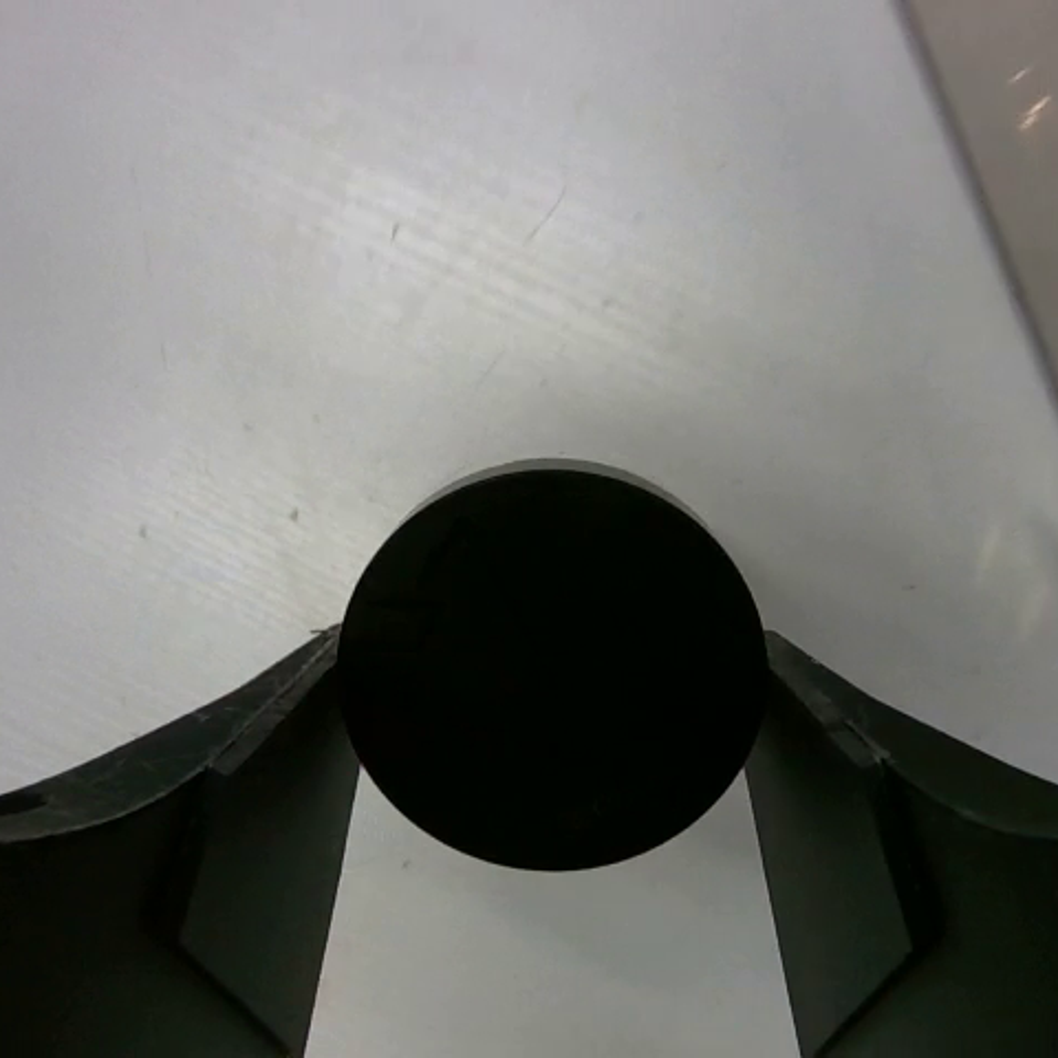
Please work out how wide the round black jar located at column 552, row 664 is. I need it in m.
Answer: 0.064 m
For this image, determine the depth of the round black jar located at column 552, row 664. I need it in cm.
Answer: 13.2 cm
